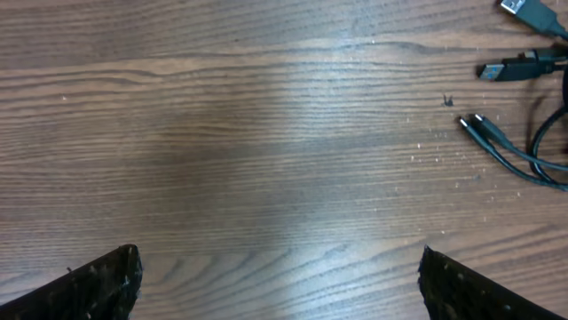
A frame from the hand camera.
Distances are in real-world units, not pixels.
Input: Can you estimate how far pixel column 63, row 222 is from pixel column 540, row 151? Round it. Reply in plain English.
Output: Just about 39 cm.
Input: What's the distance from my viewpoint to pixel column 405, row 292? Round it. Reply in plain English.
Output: About 26 cm from the camera.
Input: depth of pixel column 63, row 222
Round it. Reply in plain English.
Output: Somewhere near 23 cm.
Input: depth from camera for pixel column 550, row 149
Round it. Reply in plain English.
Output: Roughly 23 cm from the viewpoint.
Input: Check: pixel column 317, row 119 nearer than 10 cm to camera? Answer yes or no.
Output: No
